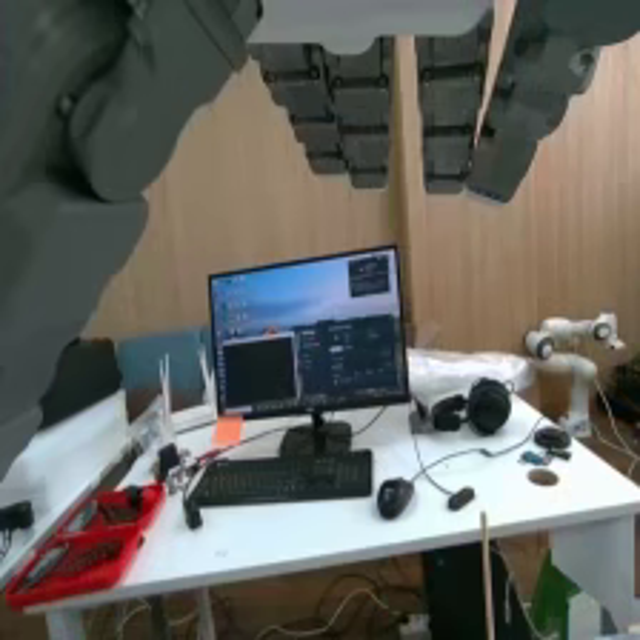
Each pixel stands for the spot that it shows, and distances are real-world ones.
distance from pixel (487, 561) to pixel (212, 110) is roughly 2.84 metres
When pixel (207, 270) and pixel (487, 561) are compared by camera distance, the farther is pixel (207, 270).
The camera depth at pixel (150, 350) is 2.53 metres.
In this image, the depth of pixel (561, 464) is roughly 0.86 metres.
